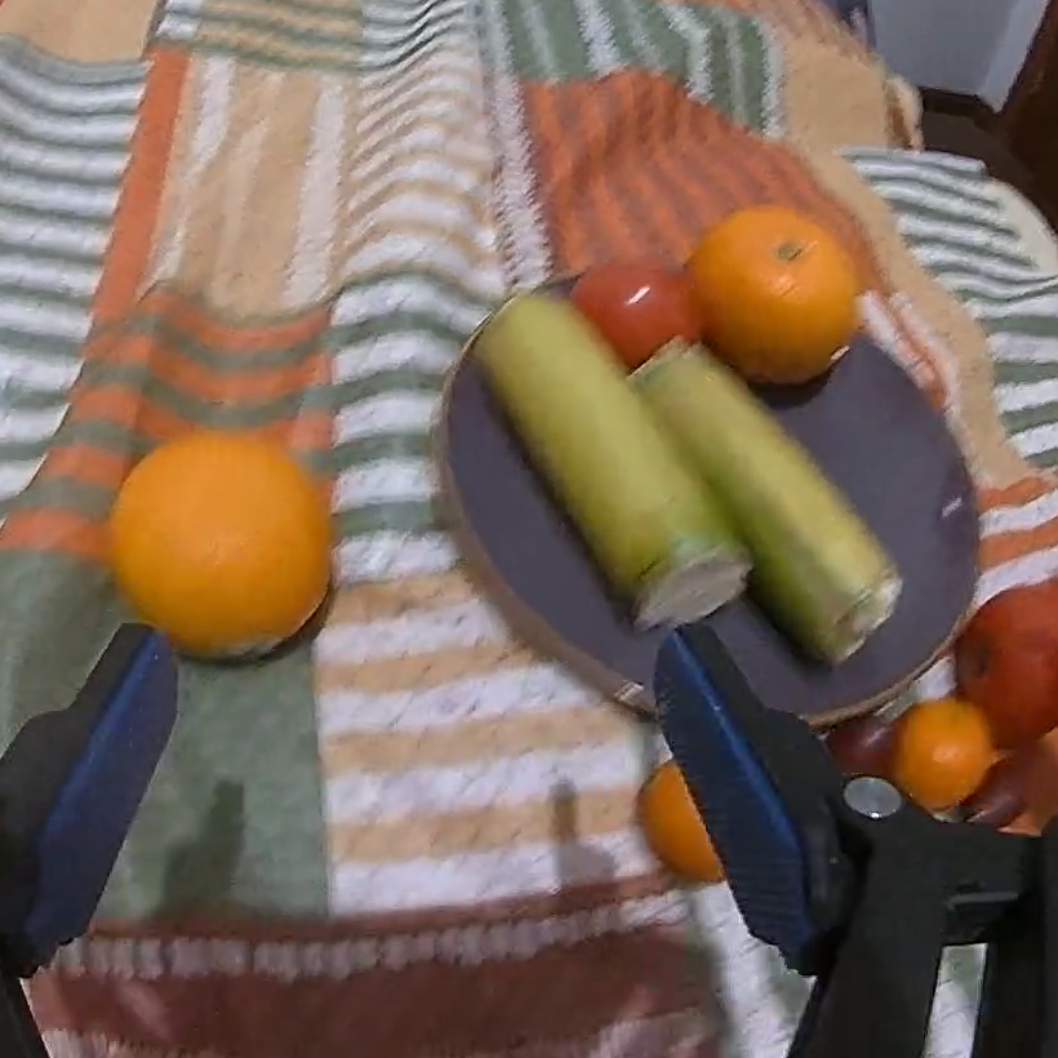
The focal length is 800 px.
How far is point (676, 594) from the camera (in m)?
0.20
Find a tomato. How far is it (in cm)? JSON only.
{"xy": [643, 303], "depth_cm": 25.6}
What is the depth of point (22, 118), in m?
0.33
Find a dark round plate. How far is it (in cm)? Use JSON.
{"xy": [871, 431], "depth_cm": 26.5}
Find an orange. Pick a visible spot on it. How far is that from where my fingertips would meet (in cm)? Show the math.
Where the fingertips would meet: at (418, 635), depth ≈ 13.1 cm
Orange: at (219, 530), depth ≈ 19.5 cm
Ahead = object depth - fingertip depth = 19.5 - 13.1 = 6.4 cm
Right of the fingertips ≈ -5.0 cm
Down from the fingertips ≈ -0.9 cm
Total distance = √(ahead² + right² + down²) = √(6.4² + (-5.0)² + (-0.9)²) = 8.2 cm
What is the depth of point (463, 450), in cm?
24.2
